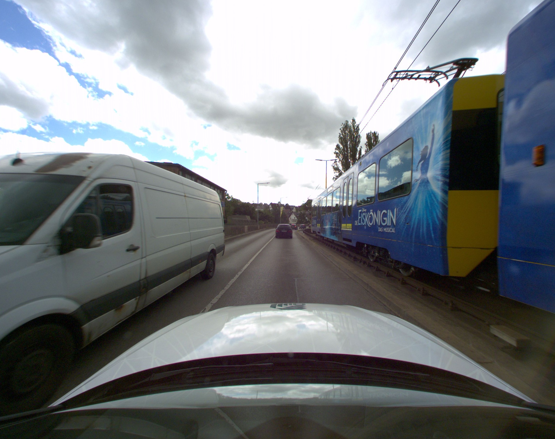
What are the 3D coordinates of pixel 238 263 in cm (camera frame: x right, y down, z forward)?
(-146, 165, 830)

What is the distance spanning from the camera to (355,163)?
759cm

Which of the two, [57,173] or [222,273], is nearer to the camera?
[57,173]

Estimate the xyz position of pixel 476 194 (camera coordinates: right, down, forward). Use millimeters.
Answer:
(2461, -300, 2596)

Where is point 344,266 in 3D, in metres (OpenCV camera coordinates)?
(2.12, 1.45, 6.73)

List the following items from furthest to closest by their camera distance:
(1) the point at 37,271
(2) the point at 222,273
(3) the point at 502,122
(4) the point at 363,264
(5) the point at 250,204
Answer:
(5) the point at 250,204 > (4) the point at 363,264 > (2) the point at 222,273 > (3) the point at 502,122 > (1) the point at 37,271

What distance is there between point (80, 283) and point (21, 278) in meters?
0.42

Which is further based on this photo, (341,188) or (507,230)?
(341,188)

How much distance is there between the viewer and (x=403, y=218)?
4.25 meters

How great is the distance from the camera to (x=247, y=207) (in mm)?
73118

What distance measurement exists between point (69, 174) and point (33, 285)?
2.06 m

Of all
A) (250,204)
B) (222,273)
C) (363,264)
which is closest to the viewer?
(222,273)

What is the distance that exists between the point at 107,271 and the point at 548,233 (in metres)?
4.46

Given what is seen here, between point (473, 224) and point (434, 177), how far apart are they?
3.99ft

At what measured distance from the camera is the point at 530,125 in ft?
6.69

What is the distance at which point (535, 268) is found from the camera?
195 centimetres

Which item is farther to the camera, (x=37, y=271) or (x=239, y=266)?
(x=239, y=266)

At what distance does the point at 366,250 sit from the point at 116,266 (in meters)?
6.54

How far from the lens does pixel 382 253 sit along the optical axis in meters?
5.41

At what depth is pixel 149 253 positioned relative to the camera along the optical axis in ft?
10.9

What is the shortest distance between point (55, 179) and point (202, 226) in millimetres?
2753

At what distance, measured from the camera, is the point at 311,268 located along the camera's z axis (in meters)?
7.16

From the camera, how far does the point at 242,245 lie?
573 inches
